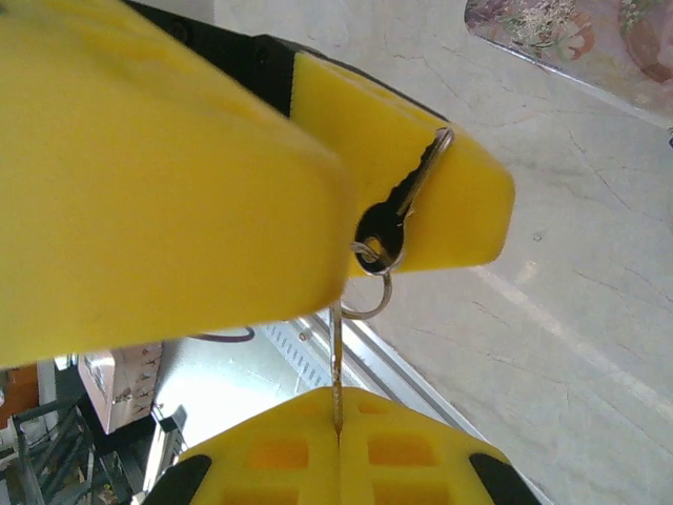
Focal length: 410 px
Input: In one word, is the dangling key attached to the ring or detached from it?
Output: Attached
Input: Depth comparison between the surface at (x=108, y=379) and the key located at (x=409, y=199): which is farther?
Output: the surface at (x=108, y=379)
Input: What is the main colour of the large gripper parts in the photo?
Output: Bright yellow
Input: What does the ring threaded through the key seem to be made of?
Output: It seems to be made of shiny metal.
